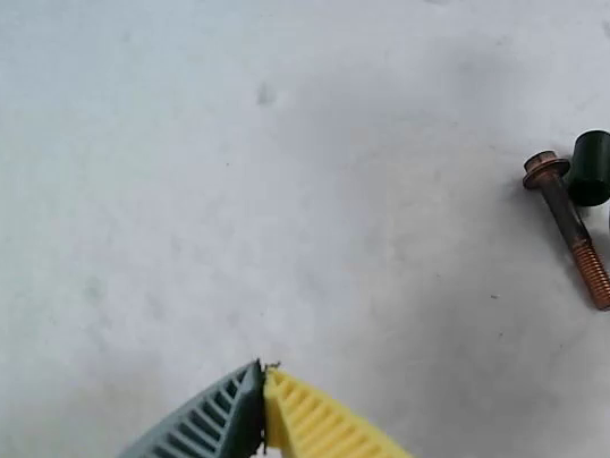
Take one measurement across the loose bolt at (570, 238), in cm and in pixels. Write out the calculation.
True size ≈ 7.7 cm
Endpoints: (538, 153), (597, 309)
Size in pixels = sqrt((597 - 538)^2 + (309 - 153)^2) = 167 px
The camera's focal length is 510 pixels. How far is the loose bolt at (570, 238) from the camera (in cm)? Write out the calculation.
Depth = focal length * true size / size in pixels = 510 * 7.7 / 167 = 23.5 cm
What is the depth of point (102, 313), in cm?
21.6
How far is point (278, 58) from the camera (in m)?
0.293
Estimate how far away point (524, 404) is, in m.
0.196
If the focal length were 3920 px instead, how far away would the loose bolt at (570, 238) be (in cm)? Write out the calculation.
Depth = focal length * true size / size in pixels = 3920 * 7.7 / 167 = 180.7 cm
